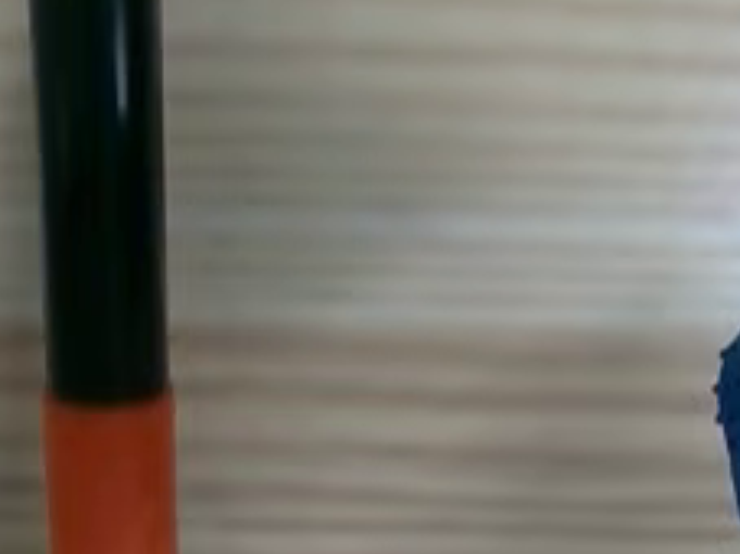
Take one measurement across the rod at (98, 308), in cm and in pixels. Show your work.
Physical span ≈ 1.1 cm
Edge pixels: (46, 310), (163, 307)
Apparent span = sqrt((163 - 46)^2 + (310 - 307)^2) = 117 px
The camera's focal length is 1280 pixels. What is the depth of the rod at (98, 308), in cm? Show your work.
Depth = focal length * physical span / apparent span = 1280 * 1.1 / 117 = 12.0 cm
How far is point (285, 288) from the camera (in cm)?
14.8
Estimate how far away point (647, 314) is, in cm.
15.5
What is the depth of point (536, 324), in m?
0.15
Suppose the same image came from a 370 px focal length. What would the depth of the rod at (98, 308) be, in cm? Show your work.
Depth = focal length * physical span / apparent span = 370 * 1.1 / 117 = 3.5 cm
